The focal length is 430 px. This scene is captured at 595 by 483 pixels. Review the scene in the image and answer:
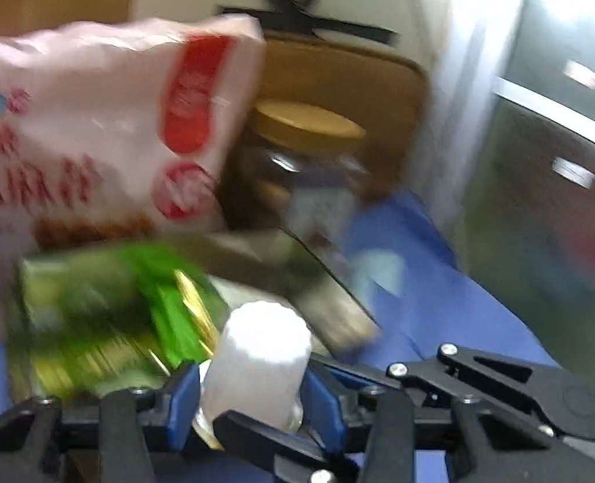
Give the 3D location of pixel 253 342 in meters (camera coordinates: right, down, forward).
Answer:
(-0.014, 0.032, 0.133)

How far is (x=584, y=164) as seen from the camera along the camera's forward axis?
419mm

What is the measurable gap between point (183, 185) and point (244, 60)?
4.17 inches

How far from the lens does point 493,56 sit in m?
0.475

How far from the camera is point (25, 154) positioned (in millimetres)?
224

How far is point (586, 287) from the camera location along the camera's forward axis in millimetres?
438

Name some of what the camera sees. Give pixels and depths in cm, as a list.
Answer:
- white ribbed jelly cup (255, 364): 12.9 cm
- grey cabinet (593, 220): 42.1 cm
- open dark box (304, 272): 30.8 cm
- pink snack bag (96, 151): 25.0 cm
- blue cloth (420, 289): 43.1 cm

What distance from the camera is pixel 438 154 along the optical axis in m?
0.566

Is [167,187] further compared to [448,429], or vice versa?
[167,187]

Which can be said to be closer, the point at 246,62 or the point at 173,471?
the point at 173,471

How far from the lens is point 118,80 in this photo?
9.74 inches

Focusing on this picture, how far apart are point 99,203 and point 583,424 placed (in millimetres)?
289

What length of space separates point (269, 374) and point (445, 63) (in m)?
0.531

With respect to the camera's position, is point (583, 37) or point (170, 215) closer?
point (170, 215)

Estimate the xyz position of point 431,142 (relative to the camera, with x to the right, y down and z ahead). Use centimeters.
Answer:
(18.7, -13.9, 56.9)

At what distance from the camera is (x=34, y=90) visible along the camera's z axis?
0.215m

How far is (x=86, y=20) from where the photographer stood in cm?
26.2

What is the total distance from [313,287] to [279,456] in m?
0.175
